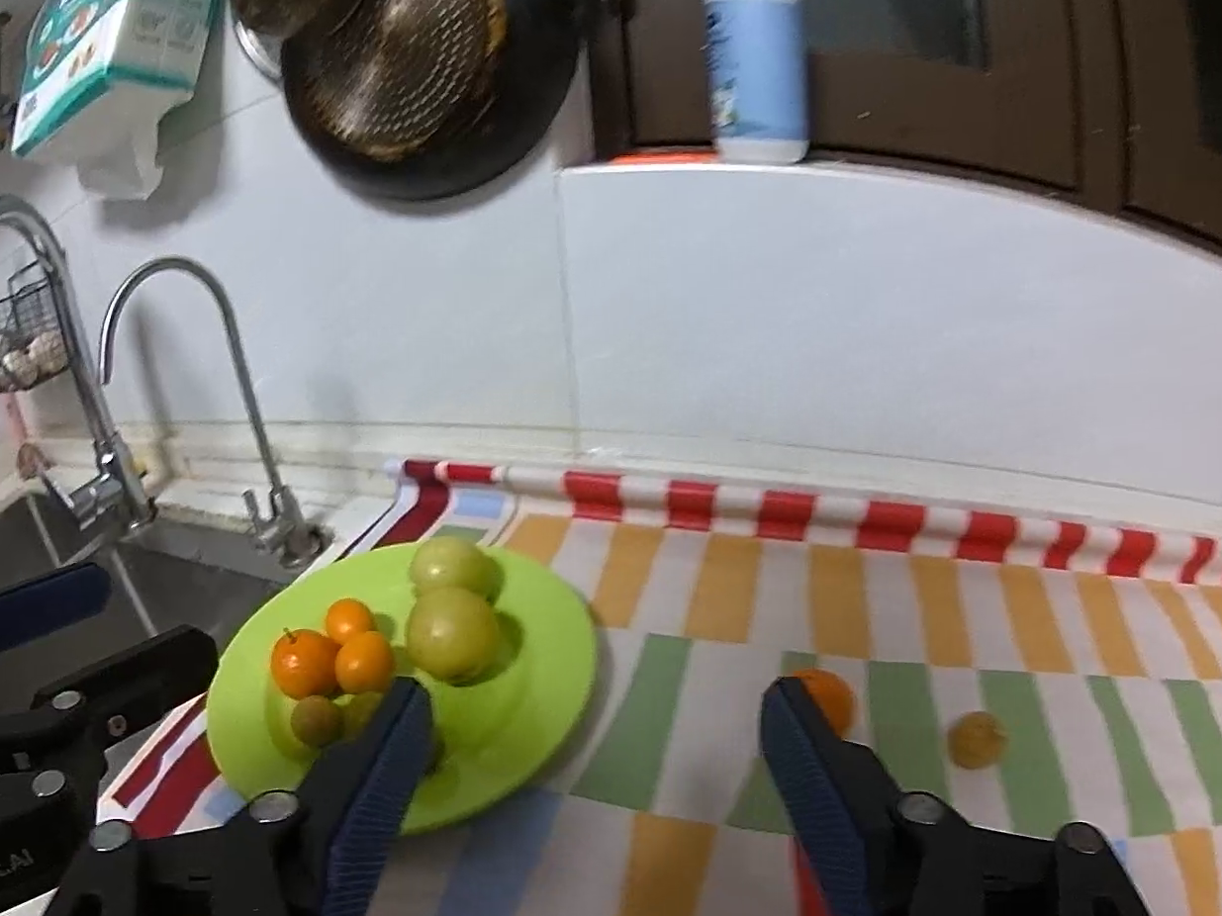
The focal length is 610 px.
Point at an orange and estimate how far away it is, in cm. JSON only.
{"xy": [365, 668], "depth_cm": 28.9}
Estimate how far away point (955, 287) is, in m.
0.31
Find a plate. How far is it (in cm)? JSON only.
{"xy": [508, 721], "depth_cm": 28.3}
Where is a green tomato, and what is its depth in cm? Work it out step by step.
Location: (452, 627)
Opposite edges: (412, 609), (494, 658)
Apparent span = √((494 − 412)² + (658 − 609)²) = 96 px
Real span ≈ 4.9 cm
Depth = focal length × real span ÷ apparent span = 610 × 4.9 ÷ 96 = 31.1 cm
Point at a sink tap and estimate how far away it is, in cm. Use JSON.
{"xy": [282, 533], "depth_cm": 43.2}
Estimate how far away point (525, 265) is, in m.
0.38
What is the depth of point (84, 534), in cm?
52.1
